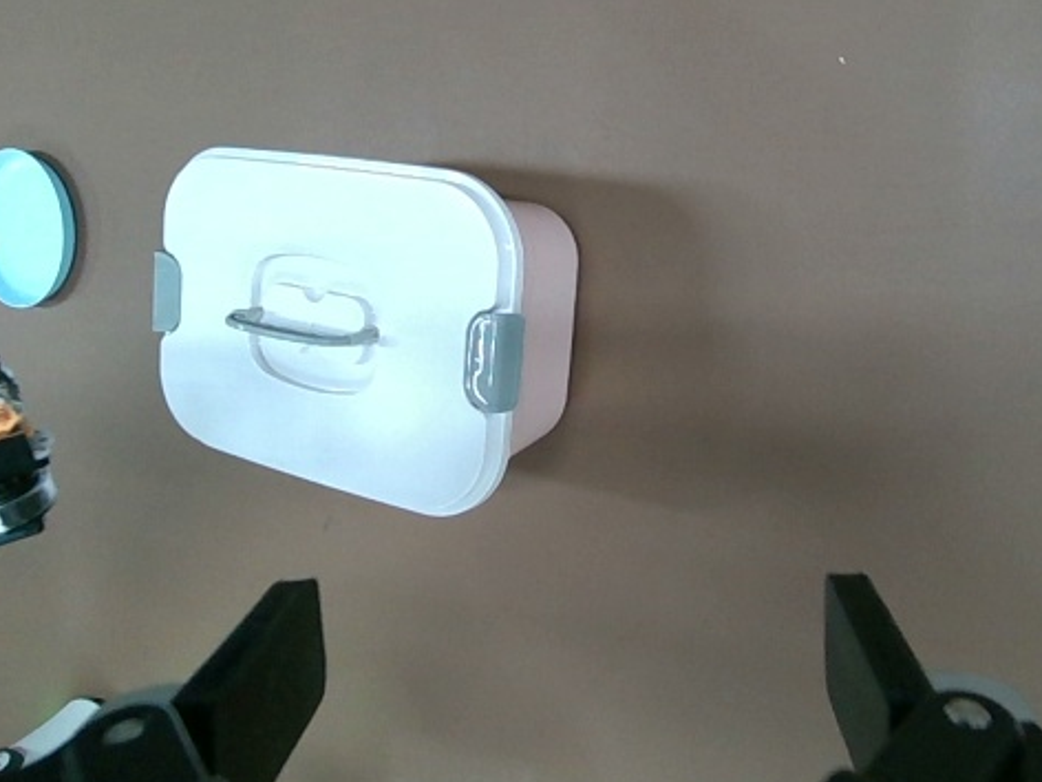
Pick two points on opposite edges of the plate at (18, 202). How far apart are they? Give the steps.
Actual span ≈ 18.6 cm
Edge pixels: (22, 151), (22, 308)
Span in the image = 308 - 151 = 157 px
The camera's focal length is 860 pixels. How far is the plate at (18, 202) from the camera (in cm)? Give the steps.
Distance from the camera = focal length × actual span / span in the image = 860 × 18.6 / 157 = 101.9 cm
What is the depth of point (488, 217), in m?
0.553
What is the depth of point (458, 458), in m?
0.575
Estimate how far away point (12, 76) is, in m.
1.012
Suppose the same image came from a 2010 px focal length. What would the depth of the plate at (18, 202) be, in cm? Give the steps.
Distance from the camera = focal length × actual span / span in the image = 2010 × 18.6 / 157 = 238.1 cm
